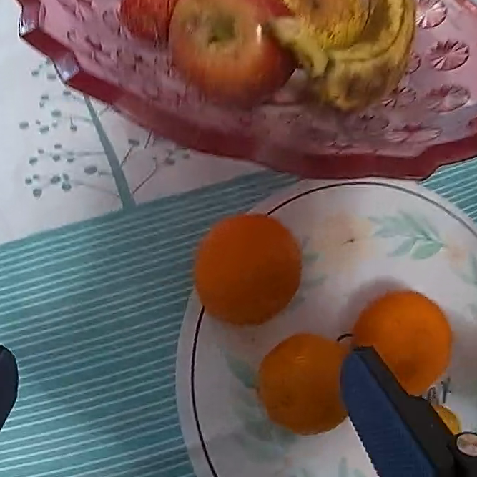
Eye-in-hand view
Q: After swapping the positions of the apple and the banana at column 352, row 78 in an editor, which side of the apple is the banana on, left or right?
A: left
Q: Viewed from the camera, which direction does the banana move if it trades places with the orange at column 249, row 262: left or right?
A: left
